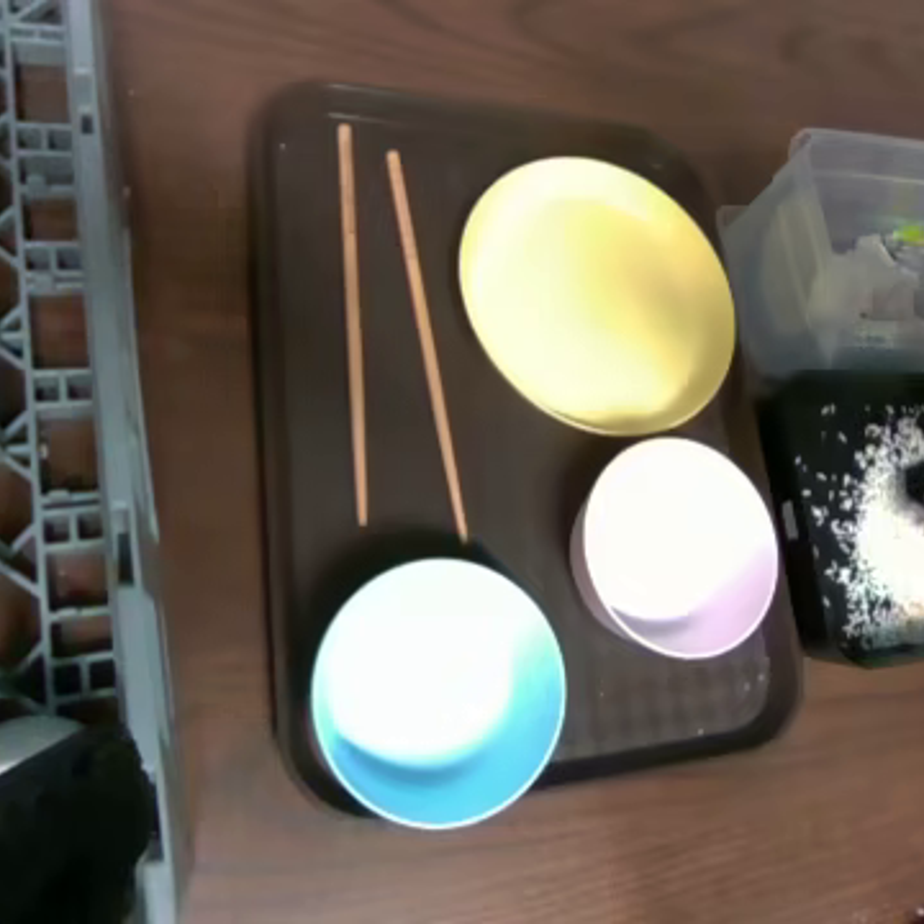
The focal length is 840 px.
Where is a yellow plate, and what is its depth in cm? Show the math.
Position in the image: (594, 286)
Opposite edges: (490, 189), (704, 404)
Span in pixels = sqrt((704 - 490)^2 + (404 - 189)^2) = 303 px
Real span: about 18.5 cm
Distance = focal length * real span / span in pixels = 840 * 18.5 / 303 = 51.3 cm
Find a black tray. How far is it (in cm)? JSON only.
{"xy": [663, 709], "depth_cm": 47.0}
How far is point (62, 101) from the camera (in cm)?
43.2
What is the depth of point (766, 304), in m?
0.534
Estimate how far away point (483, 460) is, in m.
0.469
